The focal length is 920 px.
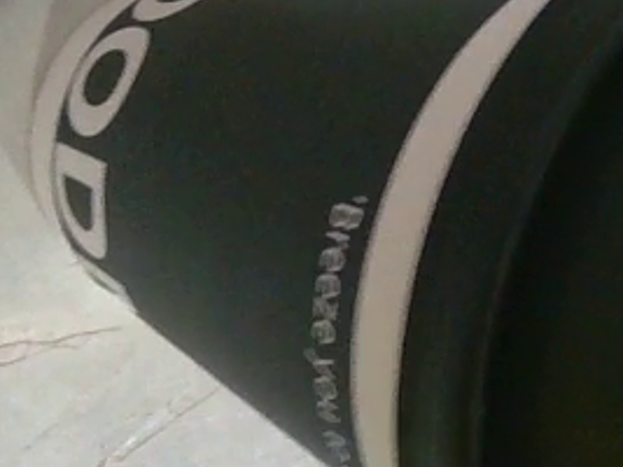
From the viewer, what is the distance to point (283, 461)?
24.2 centimetres

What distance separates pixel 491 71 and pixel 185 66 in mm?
56

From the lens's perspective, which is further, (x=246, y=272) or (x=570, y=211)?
(x=246, y=272)

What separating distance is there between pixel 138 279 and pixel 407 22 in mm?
59

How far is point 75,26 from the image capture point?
0.551ft

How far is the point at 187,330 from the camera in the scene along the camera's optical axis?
0.13 metres

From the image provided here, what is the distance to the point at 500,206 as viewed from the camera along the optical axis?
0.09 metres

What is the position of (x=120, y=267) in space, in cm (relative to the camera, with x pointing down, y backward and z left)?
(0.5, -14.7, 3.0)

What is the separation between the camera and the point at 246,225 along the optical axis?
0.367 feet

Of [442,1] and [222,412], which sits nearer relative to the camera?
[442,1]

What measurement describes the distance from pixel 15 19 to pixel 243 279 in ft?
0.25

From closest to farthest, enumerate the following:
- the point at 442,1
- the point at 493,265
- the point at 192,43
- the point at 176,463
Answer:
the point at 493,265
the point at 442,1
the point at 192,43
the point at 176,463

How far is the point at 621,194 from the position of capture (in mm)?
87

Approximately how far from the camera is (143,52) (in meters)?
0.14

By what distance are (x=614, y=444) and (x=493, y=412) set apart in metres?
0.01

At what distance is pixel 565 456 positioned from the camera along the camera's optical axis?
0.286ft

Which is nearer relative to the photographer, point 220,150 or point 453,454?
point 453,454

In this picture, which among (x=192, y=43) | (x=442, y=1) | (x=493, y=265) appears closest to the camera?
(x=493, y=265)

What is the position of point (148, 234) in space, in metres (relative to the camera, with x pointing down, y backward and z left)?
(0.000, -0.132, 0.023)

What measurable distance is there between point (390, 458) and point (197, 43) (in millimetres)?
70

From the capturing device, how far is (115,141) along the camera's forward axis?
0.14m

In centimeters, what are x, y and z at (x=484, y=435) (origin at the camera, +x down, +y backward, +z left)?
(2.0, -8.9, -1.7)
